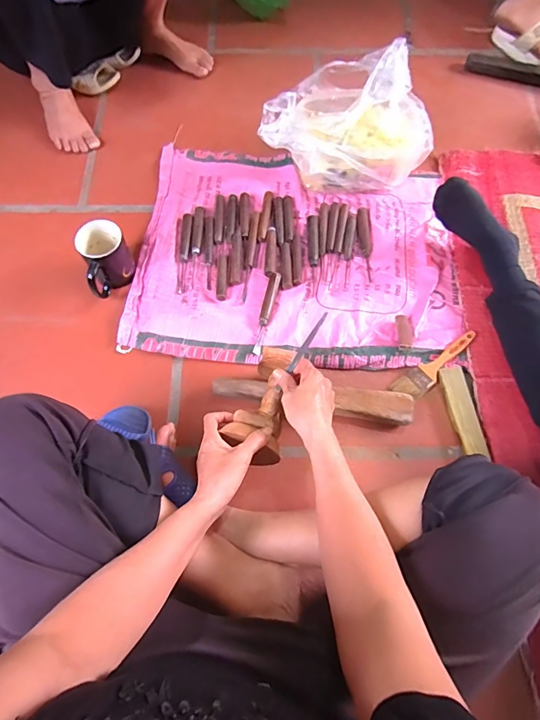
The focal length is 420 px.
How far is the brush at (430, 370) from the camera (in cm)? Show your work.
Opposite edges: (402, 393), (474, 331)
Physical size across the line of sight ≈ 16.7 cm
Apparent size = √((474 - 402)² + (393 - 331)²) = 95 px
Depth = focal length × physical size / apparent size = 420 × 16.7 / 95 = 73.8 cm
